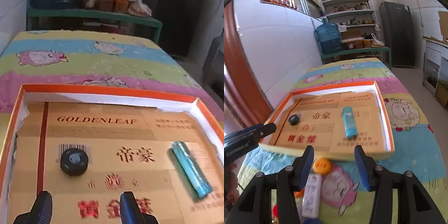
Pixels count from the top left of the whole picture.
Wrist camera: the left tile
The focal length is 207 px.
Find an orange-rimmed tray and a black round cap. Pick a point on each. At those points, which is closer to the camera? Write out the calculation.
Orange-rimmed tray: at (108, 90), depth ~ 31.3 cm
Black round cap: at (73, 161), depth ~ 21.6 cm
Depths: 21.6 < 31.3
Closer: black round cap
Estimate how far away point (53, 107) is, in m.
0.31
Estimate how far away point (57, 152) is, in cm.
23.6
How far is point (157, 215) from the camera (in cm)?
19.9
